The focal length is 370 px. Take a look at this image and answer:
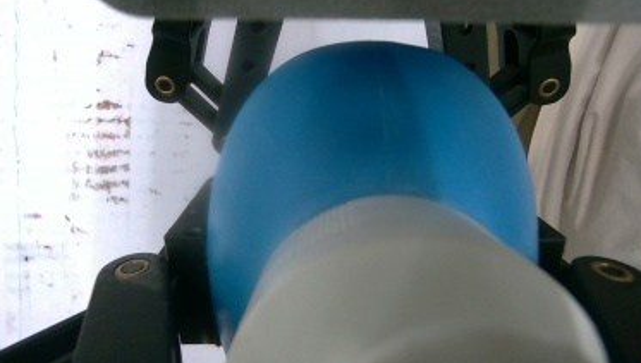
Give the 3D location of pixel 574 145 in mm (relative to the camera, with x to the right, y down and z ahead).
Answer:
(227, -32, 338)

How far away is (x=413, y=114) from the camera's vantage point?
76mm

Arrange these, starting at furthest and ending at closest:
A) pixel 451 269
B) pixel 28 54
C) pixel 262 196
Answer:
1. pixel 28 54
2. pixel 262 196
3. pixel 451 269

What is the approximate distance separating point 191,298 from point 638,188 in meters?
0.332

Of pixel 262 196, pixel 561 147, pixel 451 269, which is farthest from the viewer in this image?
pixel 561 147

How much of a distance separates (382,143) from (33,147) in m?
0.279

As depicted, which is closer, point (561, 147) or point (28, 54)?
point (28, 54)

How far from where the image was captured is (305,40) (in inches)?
10.25

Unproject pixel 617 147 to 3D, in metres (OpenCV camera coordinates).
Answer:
(0.236, -0.027, 0.300)

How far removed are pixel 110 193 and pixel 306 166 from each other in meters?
0.238

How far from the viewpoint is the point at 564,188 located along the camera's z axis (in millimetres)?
340

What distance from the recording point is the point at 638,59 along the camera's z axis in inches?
12.14

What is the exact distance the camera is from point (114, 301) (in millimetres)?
71

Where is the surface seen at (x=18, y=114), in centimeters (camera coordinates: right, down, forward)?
(-20.9, -4.6, 24.9)

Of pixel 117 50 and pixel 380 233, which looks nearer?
pixel 380 233

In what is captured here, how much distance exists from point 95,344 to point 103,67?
0.244 m

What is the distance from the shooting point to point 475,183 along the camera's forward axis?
0.075 metres

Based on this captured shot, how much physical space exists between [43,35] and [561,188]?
1.411 feet

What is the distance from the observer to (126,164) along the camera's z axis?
0.849 feet

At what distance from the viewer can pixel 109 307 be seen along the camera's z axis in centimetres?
7.0

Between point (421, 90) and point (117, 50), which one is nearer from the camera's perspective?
point (421, 90)

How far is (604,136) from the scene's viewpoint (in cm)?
31.3

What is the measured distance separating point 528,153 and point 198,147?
11.92 inches
